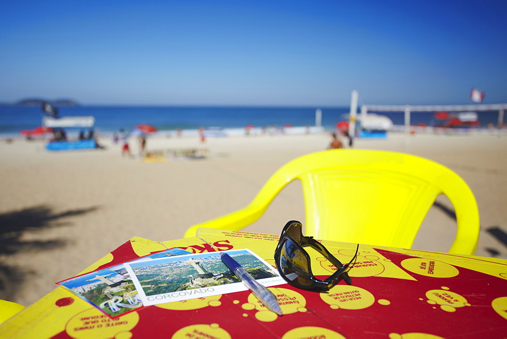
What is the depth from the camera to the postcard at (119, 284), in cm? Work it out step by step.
Edge pixels: (67, 289), (190, 253)
Actual size across the view ≈ 38.0 cm
Size in the image = √((190 − 67)² + (289 − 253)²) = 128 px
Focal length ≈ 310 px
Depth = focal length × actual size / size in the image = 310 × 38.0 / 128 = 92.0 cm
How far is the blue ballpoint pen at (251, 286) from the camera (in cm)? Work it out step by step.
Edge pixels: (222, 252), (282, 313)
Actual size across the view ≈ 25.1 cm
Size in the image = √((282 − 222)² + (313 − 252)²) = 86 px
Depth = focal length × actual size / size in the image = 310 × 25.1 / 86 = 90.5 cm
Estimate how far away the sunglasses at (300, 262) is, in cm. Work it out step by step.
Edge pixels: (274, 250), (351, 280)
Actual size across the view ≈ 26.6 cm
Size in the image = √((351 − 274)² + (280 − 250)²) = 83 px
Depth = focal length × actual size / size in the image = 310 × 26.6 / 83 = 99.3 cm
